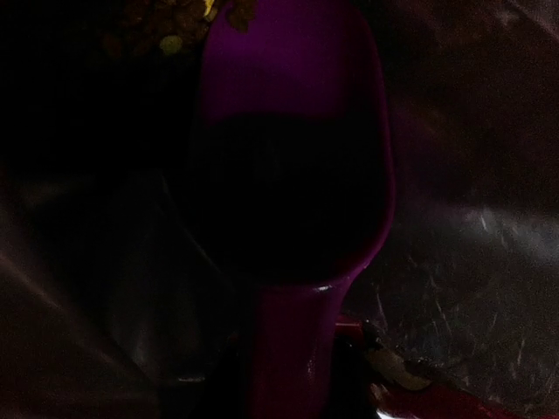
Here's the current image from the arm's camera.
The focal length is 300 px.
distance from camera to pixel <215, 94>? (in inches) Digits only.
4.0
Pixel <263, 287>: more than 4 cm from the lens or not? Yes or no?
Yes
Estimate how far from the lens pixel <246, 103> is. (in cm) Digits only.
10.6
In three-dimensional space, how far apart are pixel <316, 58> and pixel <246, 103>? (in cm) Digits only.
3.3
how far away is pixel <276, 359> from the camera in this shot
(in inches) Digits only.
2.6
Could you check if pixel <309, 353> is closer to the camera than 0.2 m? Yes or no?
Yes
